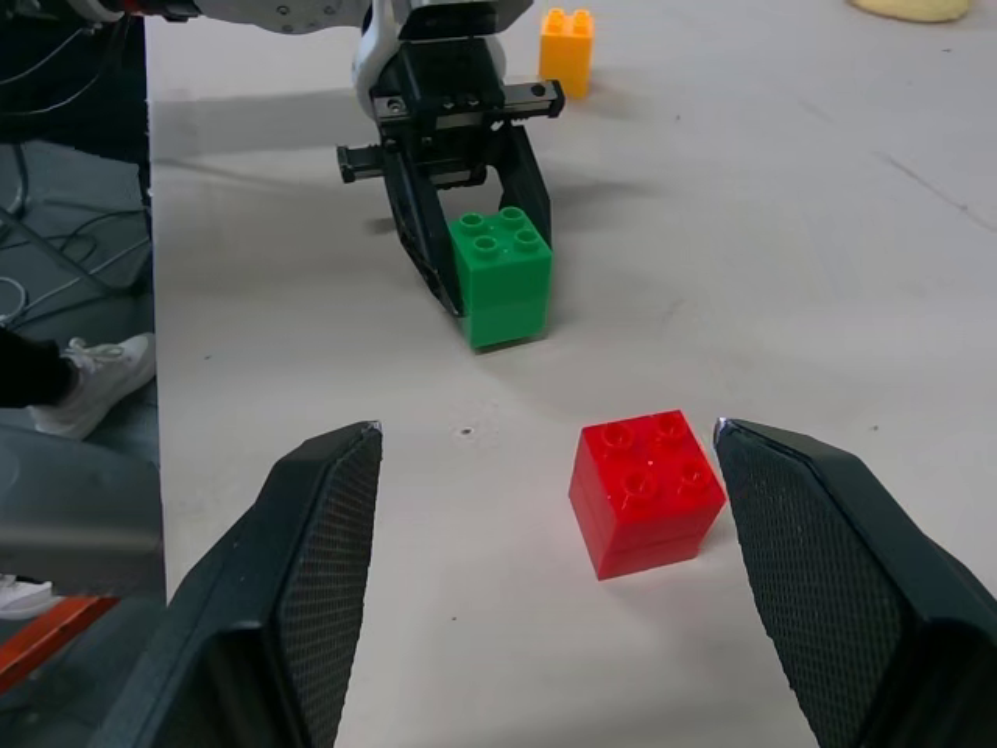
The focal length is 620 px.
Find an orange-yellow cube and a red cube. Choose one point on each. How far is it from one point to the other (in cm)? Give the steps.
Orange-yellow cube: pixel (566, 47), depth ≈ 35.5 cm
Red cube: pixel (647, 491), depth ≈ 16.0 cm
Gap across the image ≈ 21.9 cm
Depth gap = 35.5 - 16.0 = 19.5 cm
Distance = √(gap across the image² + depth gap²) = √(21.9² + 19.5²) = 29.3 cm
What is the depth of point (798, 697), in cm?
7.7
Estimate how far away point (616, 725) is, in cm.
14.9
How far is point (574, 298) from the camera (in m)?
0.257
